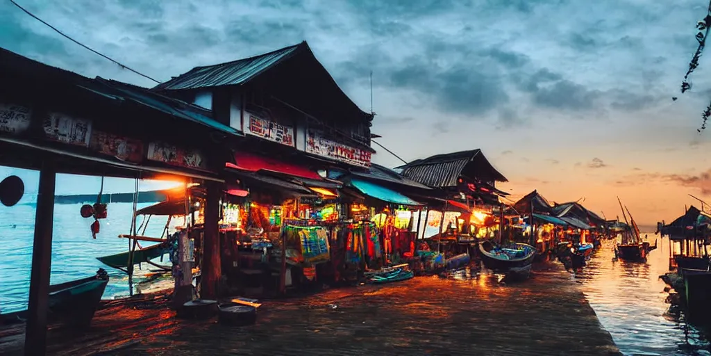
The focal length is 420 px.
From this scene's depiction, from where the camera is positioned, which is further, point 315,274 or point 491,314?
point 315,274

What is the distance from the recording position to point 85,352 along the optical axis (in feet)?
26.3

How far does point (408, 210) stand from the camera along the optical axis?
24438 millimetres

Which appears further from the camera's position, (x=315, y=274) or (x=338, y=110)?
(x=338, y=110)

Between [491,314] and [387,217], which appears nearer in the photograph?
[491,314]

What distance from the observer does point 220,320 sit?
413 inches

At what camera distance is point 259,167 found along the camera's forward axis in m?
15.3

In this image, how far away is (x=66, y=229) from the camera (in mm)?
68375

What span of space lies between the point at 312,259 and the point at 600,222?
76.1 meters

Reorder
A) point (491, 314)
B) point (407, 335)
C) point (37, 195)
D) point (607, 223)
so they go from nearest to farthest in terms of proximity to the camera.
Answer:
1. point (37, 195)
2. point (407, 335)
3. point (491, 314)
4. point (607, 223)

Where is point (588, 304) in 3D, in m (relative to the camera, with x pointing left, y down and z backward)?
(-8.42, 4.58, -15.08)

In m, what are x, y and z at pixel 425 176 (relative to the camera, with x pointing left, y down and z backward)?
(-5.72, -0.09, -34.19)

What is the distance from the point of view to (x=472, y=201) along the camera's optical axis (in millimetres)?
34500

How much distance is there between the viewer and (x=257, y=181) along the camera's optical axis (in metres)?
13.8

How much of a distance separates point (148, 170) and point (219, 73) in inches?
367

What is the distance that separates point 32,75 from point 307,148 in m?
12.7

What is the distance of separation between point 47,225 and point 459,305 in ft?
38.3

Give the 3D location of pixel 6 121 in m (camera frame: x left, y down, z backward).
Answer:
(6.24, -1.01, -7.46)

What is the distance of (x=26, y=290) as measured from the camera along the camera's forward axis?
19.5 metres

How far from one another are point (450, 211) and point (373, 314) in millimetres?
17787

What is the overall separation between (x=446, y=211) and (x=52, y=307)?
2339 cm

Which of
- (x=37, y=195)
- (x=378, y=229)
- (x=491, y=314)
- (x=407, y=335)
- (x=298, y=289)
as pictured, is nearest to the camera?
(x=37, y=195)

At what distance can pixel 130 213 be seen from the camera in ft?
50.9
